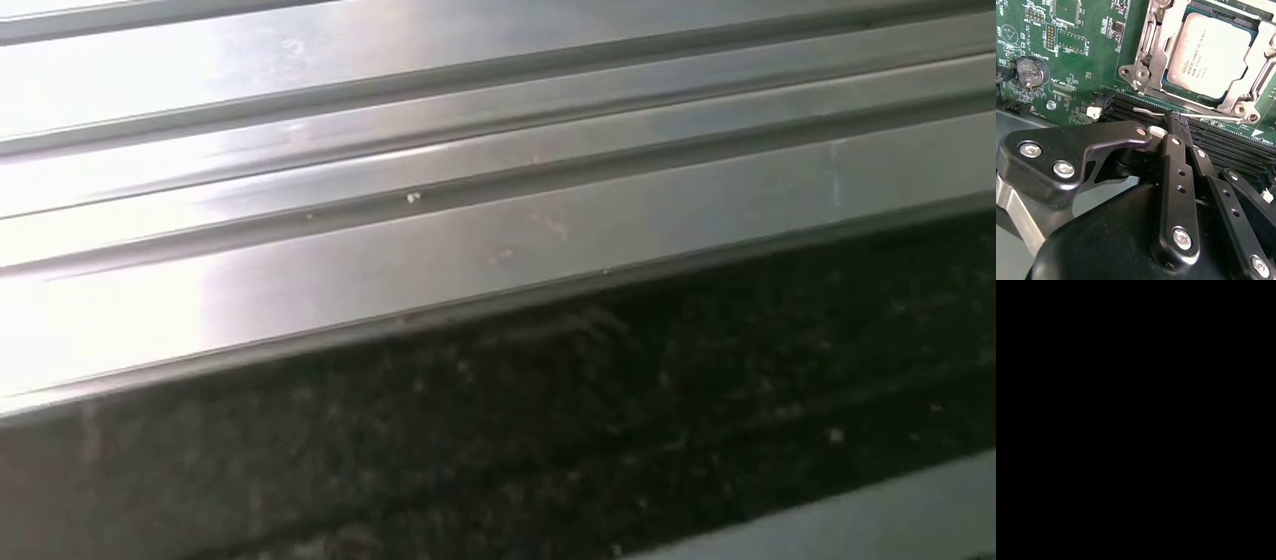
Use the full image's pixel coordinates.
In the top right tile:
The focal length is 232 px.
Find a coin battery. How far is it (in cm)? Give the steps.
Pixel: (1031, 71)
Endpoints: (1027, 56), (1037, 87)
Size in the image = √((1037 − 1027)² + (87 − 56)²) = 33 px
Real size ≈ 2.2 cm
Distance from the camera = focal length × real size ÷ size in the image = 232 × 2.2 ÷ 33 = 15.5 cm
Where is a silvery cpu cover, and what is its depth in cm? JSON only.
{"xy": [1244, 87], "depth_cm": 14.5}
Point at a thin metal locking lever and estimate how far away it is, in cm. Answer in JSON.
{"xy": [1145, 110], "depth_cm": 16.7}
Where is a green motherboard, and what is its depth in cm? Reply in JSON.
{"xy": [1081, 70], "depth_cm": 16.4}
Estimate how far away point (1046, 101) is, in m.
0.18
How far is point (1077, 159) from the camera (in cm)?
8.0
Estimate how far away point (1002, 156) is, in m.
0.07
